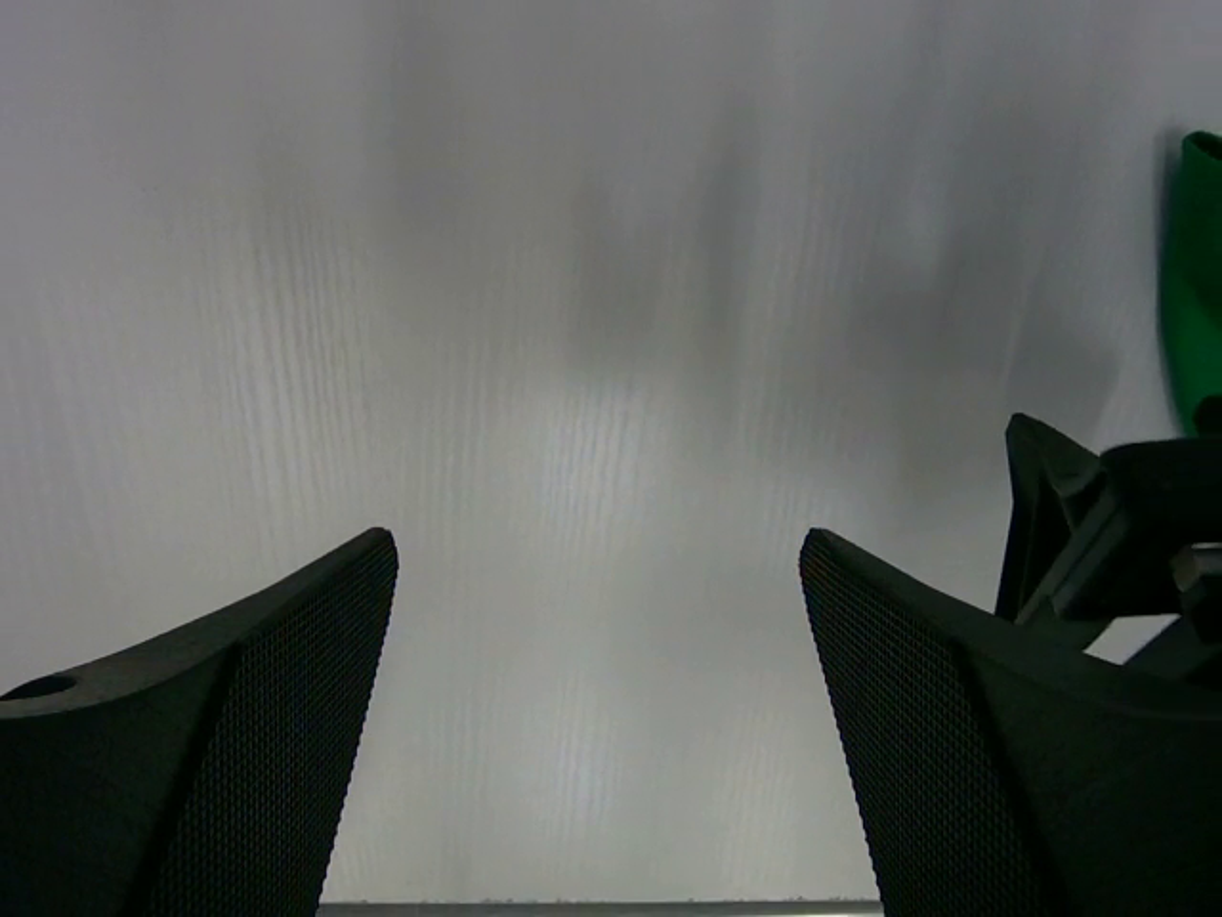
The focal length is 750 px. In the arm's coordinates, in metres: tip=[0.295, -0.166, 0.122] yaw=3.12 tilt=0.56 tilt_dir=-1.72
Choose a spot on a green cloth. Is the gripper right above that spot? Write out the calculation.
Green cloth: pixel (1190, 285)
Spot straight below the gripper: (573, 415)
Gap right in the image ≈ 0.204 m
Gap up in the image ≈ 0.042 m
Image right, in the arm's axes = (cos(yaw), sin(yaw)) = (cos(3.12), sin(3.12)) = (-1.000, 0.022)
Image up, in the arm's axes = (-sin(yaw), cos(yaw)) = (-0.022, -1.000)
Move = gap right * image right + gap up * image up = 0.204 * (-1.000, 0.022) + 0.042 * (-0.022, -1.000) = (-0.205, -0.038) m
Goal = tip + move = (0.295, -0.166) + (-0.205, -0.038) = (0.090, -0.204) m
Distance to move = sqrt((-0.205)^2 + (-0.038)^2) = 0.208 m
Lined up (within 0.02 m)? 0.208 >= 0.02, so no
